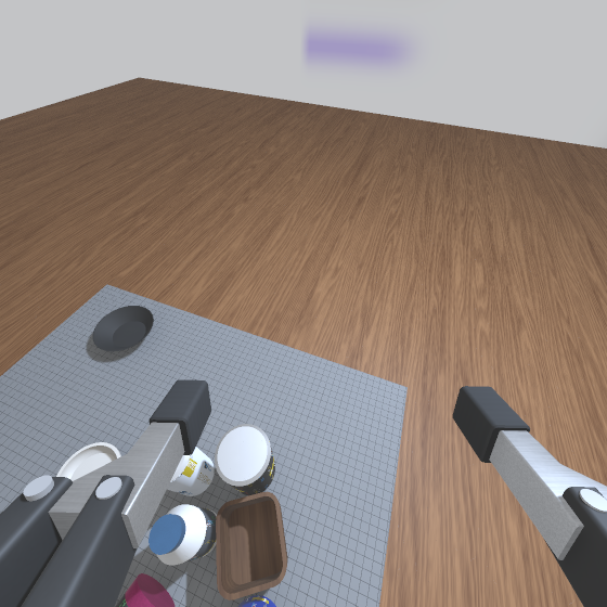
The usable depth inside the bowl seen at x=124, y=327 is 24mm.
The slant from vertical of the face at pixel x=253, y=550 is 90 degrees.
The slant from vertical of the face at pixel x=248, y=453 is 90 degrees.
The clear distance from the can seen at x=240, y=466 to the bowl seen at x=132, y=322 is 278mm.
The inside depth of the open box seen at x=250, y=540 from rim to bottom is 61mm.
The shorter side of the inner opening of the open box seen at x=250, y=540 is 67mm.
